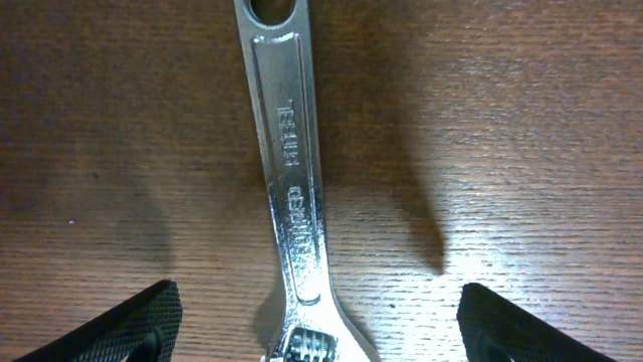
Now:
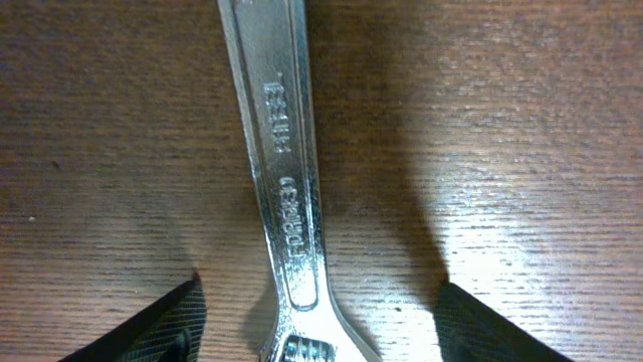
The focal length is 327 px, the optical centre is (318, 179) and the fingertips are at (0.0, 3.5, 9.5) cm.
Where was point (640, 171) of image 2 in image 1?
[598, 182]
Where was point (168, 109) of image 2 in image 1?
[194, 128]
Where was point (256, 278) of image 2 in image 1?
[266, 276]
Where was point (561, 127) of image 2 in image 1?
[528, 144]
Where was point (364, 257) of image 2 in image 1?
[361, 258]
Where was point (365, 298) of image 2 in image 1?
[362, 295]
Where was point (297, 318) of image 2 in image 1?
[303, 311]
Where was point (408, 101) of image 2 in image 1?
[398, 122]
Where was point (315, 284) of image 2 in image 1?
[319, 281]
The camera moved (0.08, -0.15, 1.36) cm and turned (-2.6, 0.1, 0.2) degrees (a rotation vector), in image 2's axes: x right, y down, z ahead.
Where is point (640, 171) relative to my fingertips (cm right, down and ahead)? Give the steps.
In image 1: (598, 182)
Lens distortion: small
Without the rotation = (598, 182) rotated by (2.6, -0.1, -0.2) degrees = (597, 166)
Disparity in x = 597 − 640 = -43 px
Pixels from centre = 597 − 318 = 279 px
Depth = (focal length × move right − pixels from centre × move ahead) ÷ disparity = (327 × 0.08 − 279 × 1.36) ÷ (-43) = (26.16 − 379.44) ÷ (-43) = -353.28 ÷ (-43) = 8.2 cm
Right of the camera = (x − centre x) × depth ÷ focal length = (640 − 318) × 8.2 ÷ 327 = 8.1 cm
Down from the camera = (y − centre y) × depth ÷ focal length = (171 − 179) × 8.2 ÷ 327 = -0.2 cm
From the fingertips = (right, down, depth) − fingertips = (8.1, -0.2, 8.2) − (0.0, 3.5, 9.5) = (8.1, -3.7, -1.3) cm
Between the fingers? no
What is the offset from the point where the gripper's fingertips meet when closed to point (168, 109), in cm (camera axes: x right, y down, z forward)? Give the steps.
In image 1: (194, 128)
Lens distortion: small
Without the rotation = (194, 128) rotated by (2.6, -0.1, -0.2) degrees = (192, 113)
Disparity in x = 192 − 168 = 24 px
Pixels from centre = 192 − 318 = -126 px
Depth = (focal length × move right − pixels from centre × move ahead) ÷ disparity = (327 × 0.08 − (-126) × 1.36) ÷ 24 = (26.16 − (-171.36)) ÷ 24 = 197.52 ÷ 24 = 8.2 cm
Right of the camera = (x − centre x) × depth ÷ focal length = (168 − 318) × 8.2 ÷ 327 = -3.8 cm
Down from the camera = (y − centre y) × depth ÷ focal length = (109 − 179) × 8.2 ÷ 327 = -1.8 cm
From the fingertips = (right, down, depth) − fingertips = (-3.8, -1.8, 8.2) − (0.0, 3.5, 9.5) = (-3.8, -5.3, -1.3) cm
Between the fingers? no
